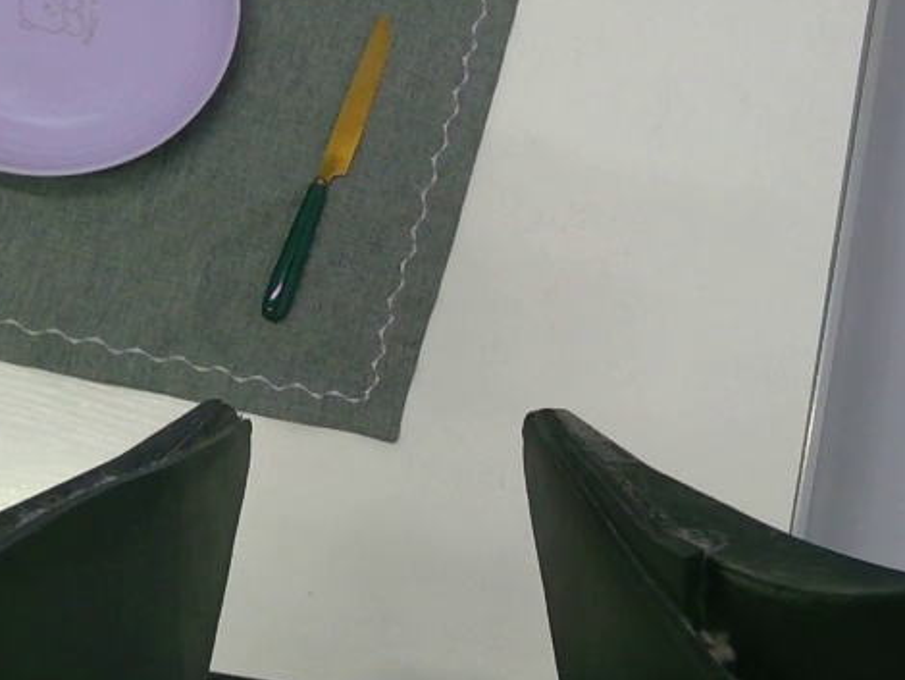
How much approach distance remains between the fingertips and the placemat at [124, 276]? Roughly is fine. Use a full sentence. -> For the fingertips to be even with the placemat at [124, 276], the arm must advance 20 centimeters.
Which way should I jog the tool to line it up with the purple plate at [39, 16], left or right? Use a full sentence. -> Horizontally, the purple plate at [39, 16] is offset from the gripper to the left.
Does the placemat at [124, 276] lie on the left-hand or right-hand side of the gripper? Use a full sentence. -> In the photo, the placemat at [124, 276] is found to the left of the gripper.
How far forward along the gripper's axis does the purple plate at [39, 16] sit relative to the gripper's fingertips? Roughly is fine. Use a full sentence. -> Along the gripper's pointing direction, the purple plate at [39, 16] lies ahead of the fingertips by 31 centimeters.
